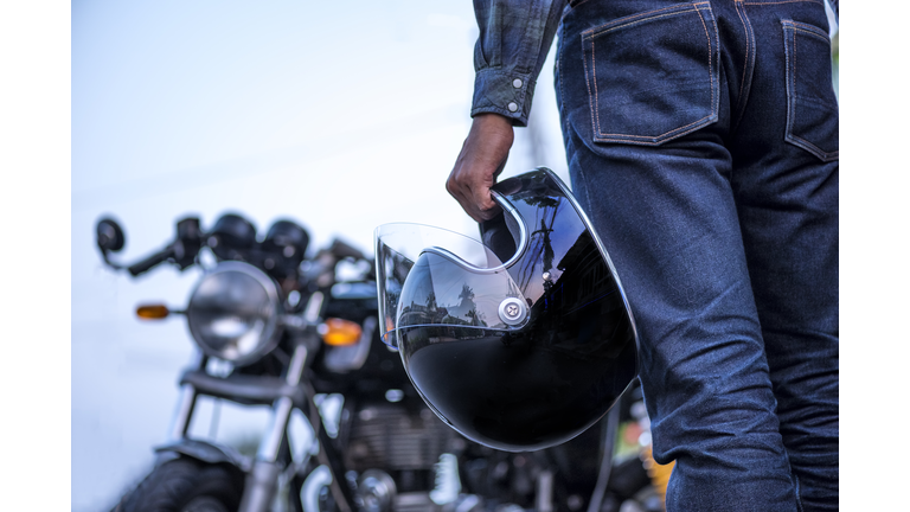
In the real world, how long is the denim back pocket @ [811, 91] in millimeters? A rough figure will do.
Approximately 166 mm
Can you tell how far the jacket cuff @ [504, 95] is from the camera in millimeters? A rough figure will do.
Approximately 1130 mm
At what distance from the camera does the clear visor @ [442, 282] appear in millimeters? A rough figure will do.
Approximately 1054 mm
